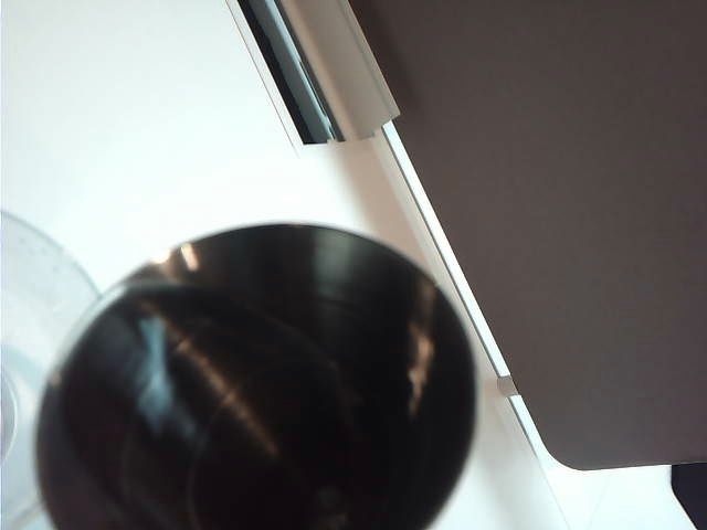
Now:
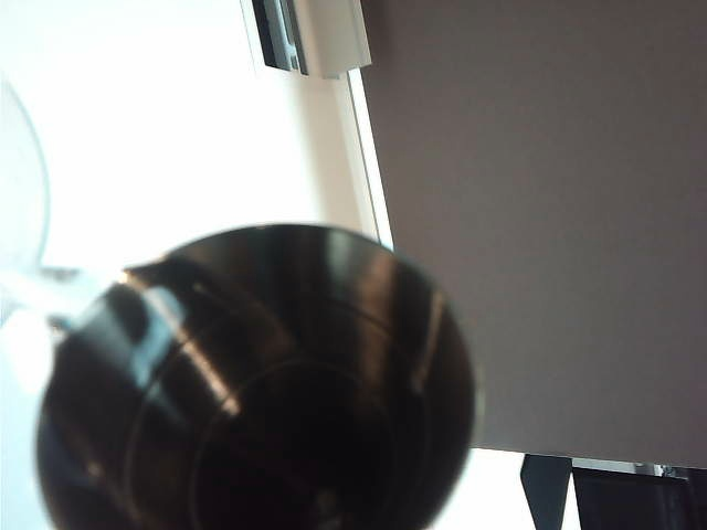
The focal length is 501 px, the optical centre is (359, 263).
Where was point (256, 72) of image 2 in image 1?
[297, 153]
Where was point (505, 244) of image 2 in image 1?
[579, 251]
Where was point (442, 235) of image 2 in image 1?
[511, 257]
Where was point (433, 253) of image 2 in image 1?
[507, 276]
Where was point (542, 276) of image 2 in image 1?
[629, 274]
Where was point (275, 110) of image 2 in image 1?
[321, 182]
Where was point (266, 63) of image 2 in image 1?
[304, 142]
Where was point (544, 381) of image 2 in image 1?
[662, 385]
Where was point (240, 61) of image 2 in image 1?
[280, 148]
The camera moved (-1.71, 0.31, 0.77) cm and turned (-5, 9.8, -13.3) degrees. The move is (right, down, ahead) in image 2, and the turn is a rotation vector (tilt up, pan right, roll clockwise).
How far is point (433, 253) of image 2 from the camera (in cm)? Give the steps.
Match in image 1: (507, 276)
Lens distortion: small
Without the rotation = (507, 276) rotated by (5, -9.8, 13.3) degrees = (416, 256)
Disparity in x = 416 − 433 = -17 px
Pixels from centre = 416 − 359 = 57 px
Depth = (focal length × move right − pixels from centre × move ahead) ÷ disparity = (501 × (-1.71) − 57 × 0.77) ÷ (-17) = (-856.71 − 43.89) ÷ (-17) = -900.6 ÷ (-17) = 53.0 cm
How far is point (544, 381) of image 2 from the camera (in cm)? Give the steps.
Match in image 1: (662, 385)
Lens distortion: small
Without the rotation = (662, 385) rotated by (5, -9.8, 13.3) degrees = (524, 383)
Disparity in x = 524 − 544 = -20 px
Pixels from centre = 524 − 359 = 165 px
Depth = (focal length × move right − pixels from centre × move ahead) ÷ disparity = (501 × (-1.71) − 165 × 0.77) ÷ (-20) = (-856.71 − 127.05) ÷ (-20) = -983.76 ÷ (-20) = 49.2 cm
